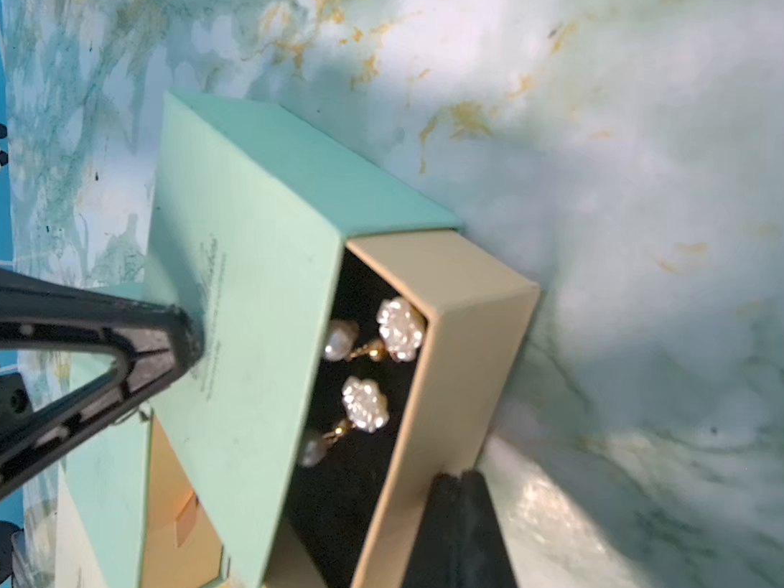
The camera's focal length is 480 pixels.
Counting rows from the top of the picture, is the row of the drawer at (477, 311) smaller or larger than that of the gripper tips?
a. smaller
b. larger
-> a
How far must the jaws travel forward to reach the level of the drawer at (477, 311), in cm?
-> 0.7 centimetres
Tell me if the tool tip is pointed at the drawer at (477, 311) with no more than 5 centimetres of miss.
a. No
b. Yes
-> b
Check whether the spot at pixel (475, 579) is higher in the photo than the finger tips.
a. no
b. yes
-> a
